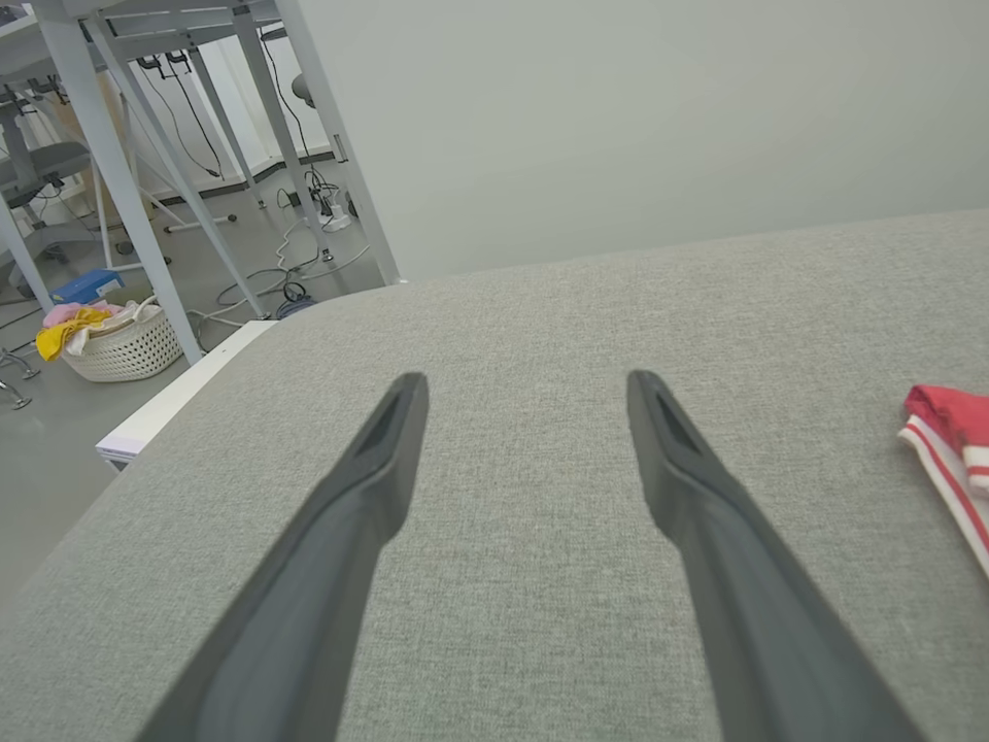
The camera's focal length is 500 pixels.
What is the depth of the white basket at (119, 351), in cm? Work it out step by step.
Actual size ≈ 12.8 cm
Endpoints: (113, 331), (130, 380)
Size in the image = √((130 − 113)² + (380 − 331)²) = 52 px
Distance = focal length × actual size ÷ size in the image = 500 × 12.8 ÷ 52 = 123.1 cm
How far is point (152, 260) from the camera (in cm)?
100.0
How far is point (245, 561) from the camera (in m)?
0.242
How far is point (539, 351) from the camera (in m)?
0.315
